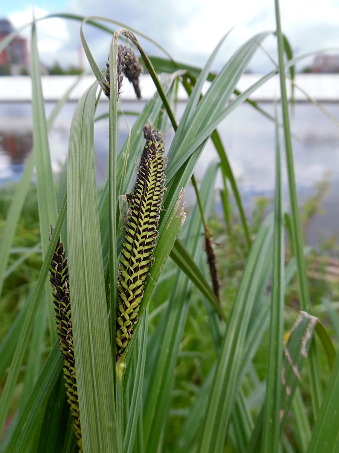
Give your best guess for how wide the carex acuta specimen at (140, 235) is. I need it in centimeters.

0.6 centimeters

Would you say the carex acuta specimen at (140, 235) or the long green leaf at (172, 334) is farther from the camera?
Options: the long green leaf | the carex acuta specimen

the long green leaf

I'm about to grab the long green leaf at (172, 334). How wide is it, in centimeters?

0.8 centimeters

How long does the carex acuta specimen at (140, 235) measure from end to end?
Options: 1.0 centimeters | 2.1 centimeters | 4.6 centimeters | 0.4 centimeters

4.6 centimeters

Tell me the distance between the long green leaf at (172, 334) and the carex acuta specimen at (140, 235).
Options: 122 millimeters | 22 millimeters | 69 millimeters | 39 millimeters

69 millimeters

